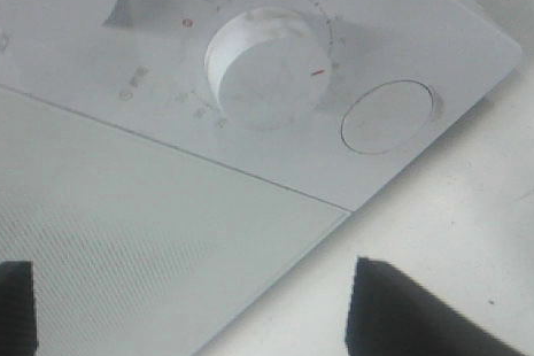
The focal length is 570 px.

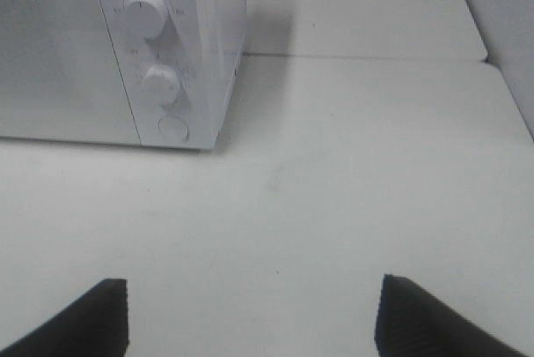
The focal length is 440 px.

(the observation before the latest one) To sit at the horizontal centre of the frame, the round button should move left.
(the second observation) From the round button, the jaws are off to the right as seen in the photo.
